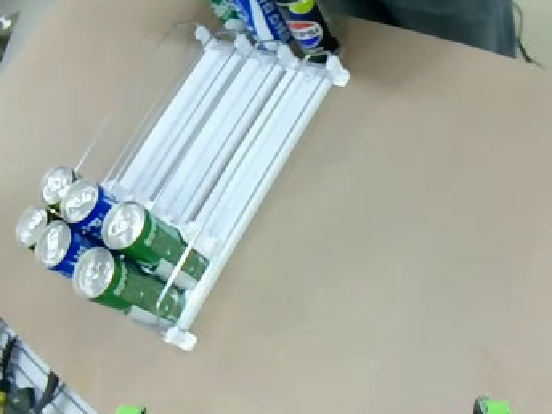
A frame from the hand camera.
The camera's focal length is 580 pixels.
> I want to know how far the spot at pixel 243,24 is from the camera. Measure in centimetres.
The spot at pixel 243,24 sits about 76.1 cm away.
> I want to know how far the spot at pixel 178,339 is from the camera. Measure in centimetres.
The spot at pixel 178,339 sits about 62.8 cm away.
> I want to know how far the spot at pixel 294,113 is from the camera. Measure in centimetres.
The spot at pixel 294,113 sits about 70.3 cm away.
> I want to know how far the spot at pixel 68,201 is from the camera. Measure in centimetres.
The spot at pixel 68,201 sits about 60.6 cm away.
